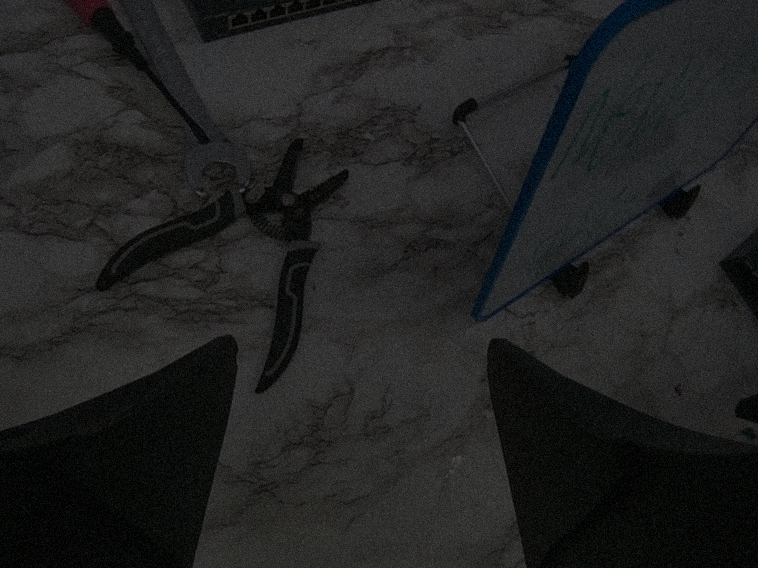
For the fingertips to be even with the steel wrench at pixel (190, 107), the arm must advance 21.3 cm.
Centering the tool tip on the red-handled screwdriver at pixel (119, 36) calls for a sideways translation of 16.6 cm left.
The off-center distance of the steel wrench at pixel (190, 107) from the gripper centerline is 12.3 cm left.
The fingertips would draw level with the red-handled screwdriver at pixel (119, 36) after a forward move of 24.0 cm.
